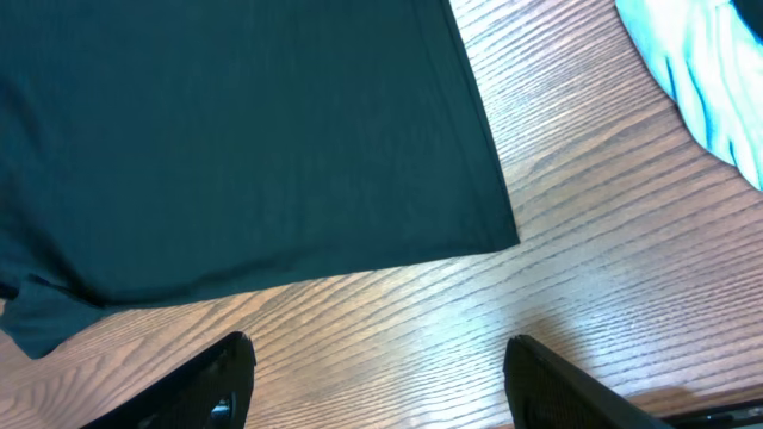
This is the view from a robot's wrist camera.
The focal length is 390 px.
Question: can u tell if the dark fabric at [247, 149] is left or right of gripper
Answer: Left.

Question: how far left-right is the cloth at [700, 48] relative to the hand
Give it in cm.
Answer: 17.6 centimeters right.

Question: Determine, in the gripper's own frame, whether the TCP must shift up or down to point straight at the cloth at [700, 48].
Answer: Up.

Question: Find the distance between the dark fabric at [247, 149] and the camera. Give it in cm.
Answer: About 32.0 centimeters.

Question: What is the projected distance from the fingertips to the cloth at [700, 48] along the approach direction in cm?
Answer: About 15.9 centimeters.

